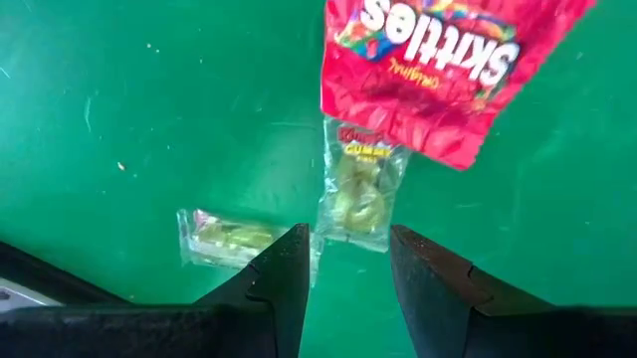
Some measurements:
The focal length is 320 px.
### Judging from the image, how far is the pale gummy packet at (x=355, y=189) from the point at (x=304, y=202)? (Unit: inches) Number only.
1.1

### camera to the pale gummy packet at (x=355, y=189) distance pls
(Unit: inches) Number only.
5.8

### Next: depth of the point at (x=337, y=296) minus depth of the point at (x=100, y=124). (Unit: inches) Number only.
2.0

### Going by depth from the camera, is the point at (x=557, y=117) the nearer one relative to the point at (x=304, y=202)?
Yes.

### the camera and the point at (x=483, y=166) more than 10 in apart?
No.

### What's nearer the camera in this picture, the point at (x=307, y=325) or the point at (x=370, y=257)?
point at (x=370, y=257)

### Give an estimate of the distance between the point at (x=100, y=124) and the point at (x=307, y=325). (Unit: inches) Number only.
6.7

